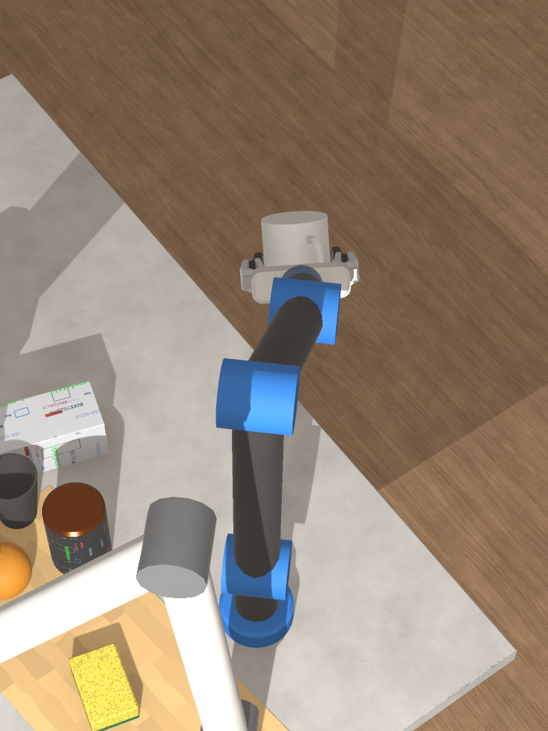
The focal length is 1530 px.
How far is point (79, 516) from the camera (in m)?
1.784
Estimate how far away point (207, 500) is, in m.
1.927
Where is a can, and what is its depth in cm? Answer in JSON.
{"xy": [75, 525], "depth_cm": 177.6}
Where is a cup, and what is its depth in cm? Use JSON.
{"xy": [16, 486], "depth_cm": 190.5}
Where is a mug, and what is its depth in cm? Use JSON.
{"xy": [295, 238], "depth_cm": 191.3}
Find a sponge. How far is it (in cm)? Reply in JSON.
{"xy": [104, 687], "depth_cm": 174.7}
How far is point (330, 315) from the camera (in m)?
1.633
